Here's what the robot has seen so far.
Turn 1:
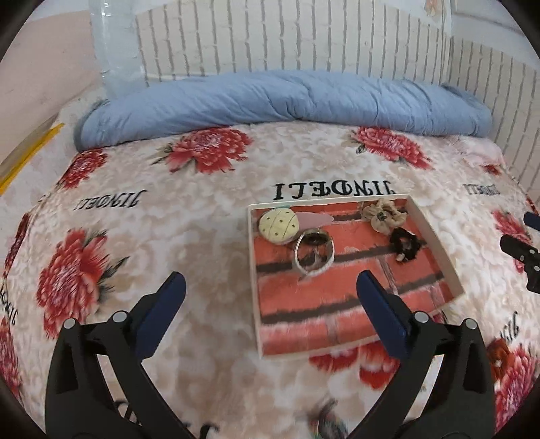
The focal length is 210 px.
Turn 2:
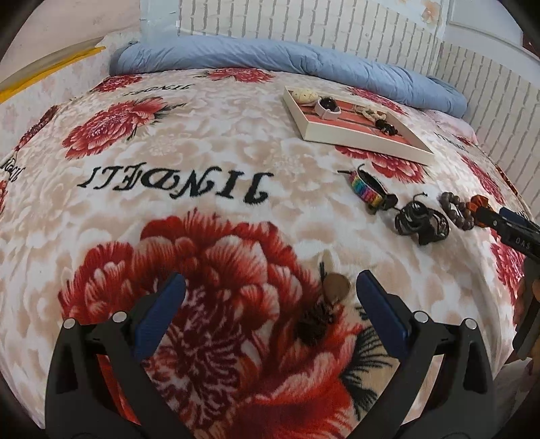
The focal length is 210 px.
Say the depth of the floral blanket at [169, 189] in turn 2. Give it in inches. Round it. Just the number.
8
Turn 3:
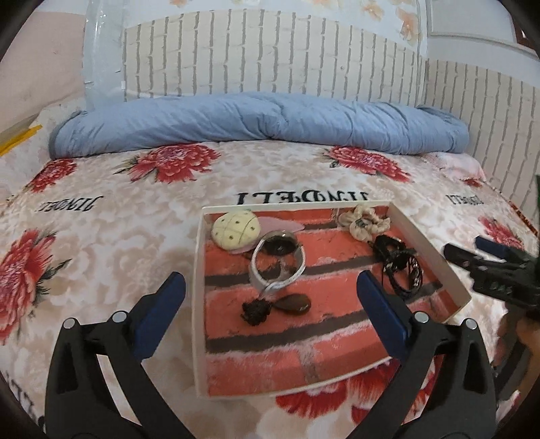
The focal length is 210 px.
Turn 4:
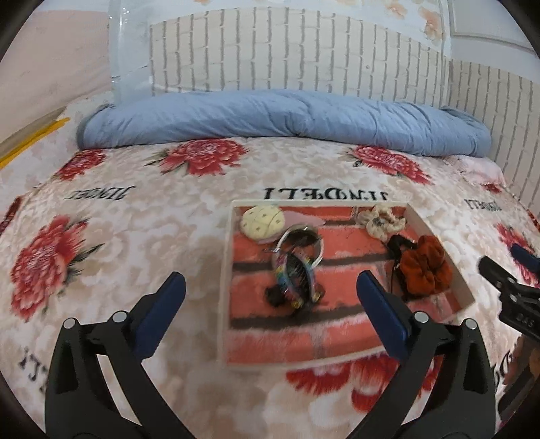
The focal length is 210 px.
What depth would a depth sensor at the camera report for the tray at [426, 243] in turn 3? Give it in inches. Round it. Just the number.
10
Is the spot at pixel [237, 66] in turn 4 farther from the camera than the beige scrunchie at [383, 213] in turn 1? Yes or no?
yes
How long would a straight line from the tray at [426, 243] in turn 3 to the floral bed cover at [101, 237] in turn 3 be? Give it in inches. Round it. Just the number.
20
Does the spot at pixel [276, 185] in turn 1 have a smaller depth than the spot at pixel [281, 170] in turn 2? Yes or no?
no
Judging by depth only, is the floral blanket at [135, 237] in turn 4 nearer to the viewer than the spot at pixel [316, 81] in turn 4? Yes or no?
yes
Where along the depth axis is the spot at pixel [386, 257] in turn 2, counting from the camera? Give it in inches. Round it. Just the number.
7
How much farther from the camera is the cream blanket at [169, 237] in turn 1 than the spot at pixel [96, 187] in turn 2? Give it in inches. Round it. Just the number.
5
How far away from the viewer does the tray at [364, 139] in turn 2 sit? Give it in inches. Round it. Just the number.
13
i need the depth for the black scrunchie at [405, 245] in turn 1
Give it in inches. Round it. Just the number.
12
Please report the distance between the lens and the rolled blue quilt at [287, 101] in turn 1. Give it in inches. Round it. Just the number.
24
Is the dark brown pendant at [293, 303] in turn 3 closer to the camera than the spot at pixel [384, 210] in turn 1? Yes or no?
yes
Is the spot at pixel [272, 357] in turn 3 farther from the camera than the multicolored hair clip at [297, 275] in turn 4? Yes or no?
no
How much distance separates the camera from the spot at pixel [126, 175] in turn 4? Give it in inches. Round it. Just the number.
18
